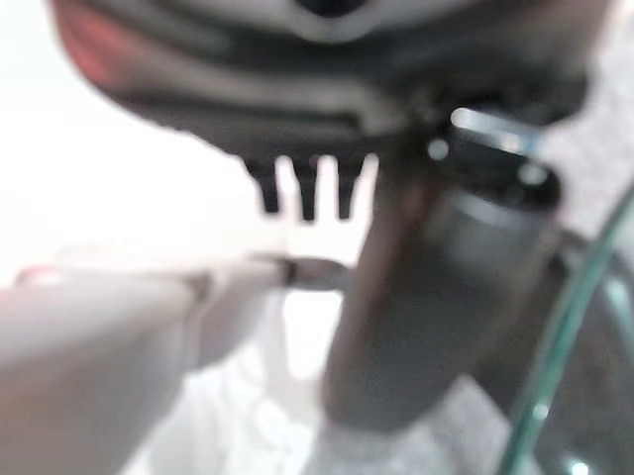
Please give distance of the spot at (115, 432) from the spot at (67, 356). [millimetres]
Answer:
31 mm.
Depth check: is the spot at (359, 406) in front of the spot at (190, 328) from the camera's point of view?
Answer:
Yes.
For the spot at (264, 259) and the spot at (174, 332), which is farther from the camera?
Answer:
The spot at (264, 259).
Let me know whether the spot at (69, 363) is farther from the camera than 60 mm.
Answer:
Yes.
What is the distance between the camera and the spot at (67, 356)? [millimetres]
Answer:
95 mm.
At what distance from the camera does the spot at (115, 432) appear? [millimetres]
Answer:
103 mm.
